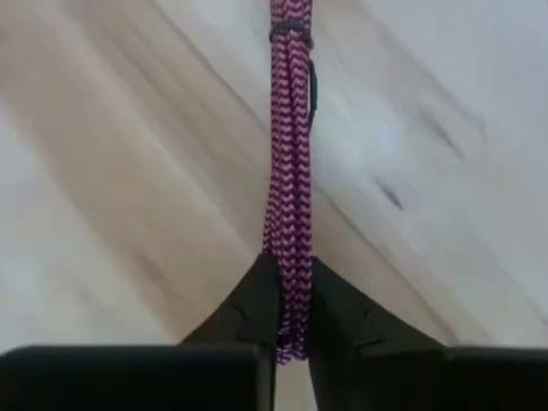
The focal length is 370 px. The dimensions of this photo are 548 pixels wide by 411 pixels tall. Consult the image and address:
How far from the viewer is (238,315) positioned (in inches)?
2.69

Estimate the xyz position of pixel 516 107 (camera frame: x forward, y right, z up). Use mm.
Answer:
(128, 80, 32)

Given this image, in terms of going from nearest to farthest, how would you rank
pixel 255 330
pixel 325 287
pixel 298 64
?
pixel 255 330 → pixel 325 287 → pixel 298 64

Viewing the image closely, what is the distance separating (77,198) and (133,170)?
26 mm

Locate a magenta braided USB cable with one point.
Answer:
(290,171)

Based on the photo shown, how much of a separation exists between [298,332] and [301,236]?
2.4 centimetres

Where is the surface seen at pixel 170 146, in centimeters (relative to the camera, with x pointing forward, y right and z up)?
(14.1, -4.0, 2.3)

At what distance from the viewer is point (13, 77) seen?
150 mm

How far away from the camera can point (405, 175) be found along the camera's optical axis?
13.1 cm

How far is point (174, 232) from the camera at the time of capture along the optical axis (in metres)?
0.14

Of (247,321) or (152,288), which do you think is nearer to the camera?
(247,321)

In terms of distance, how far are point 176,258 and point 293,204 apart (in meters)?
0.06

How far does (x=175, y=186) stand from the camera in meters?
0.14

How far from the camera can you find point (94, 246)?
0.14 metres

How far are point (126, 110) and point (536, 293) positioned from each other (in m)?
0.16

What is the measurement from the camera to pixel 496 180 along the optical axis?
12.8 cm

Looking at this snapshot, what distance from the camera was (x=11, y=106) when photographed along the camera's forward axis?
0.15 metres

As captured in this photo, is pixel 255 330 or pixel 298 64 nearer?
pixel 255 330
